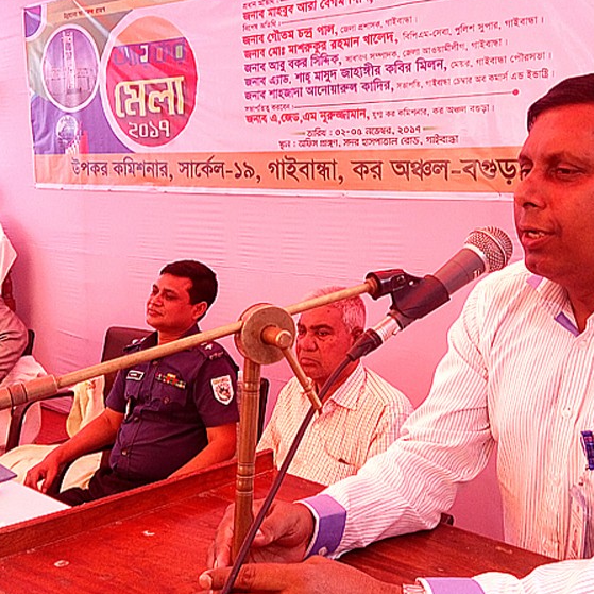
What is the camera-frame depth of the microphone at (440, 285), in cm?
111.8
